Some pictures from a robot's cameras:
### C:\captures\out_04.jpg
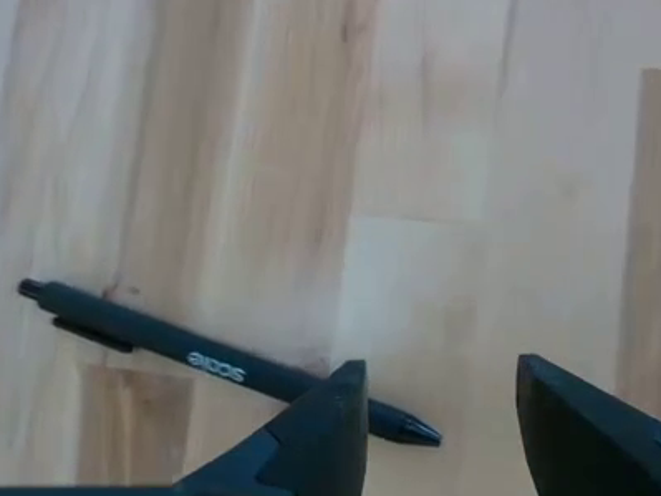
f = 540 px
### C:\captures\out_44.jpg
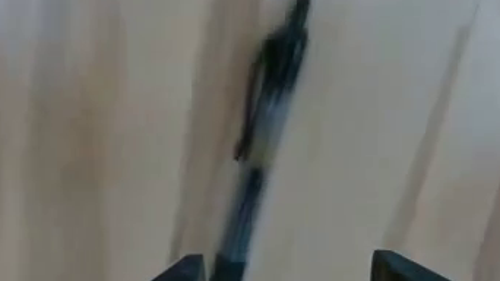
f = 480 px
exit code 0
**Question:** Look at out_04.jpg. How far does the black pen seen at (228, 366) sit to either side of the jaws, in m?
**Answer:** 0.060 m left

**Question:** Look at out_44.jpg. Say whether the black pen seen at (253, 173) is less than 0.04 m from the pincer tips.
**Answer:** No

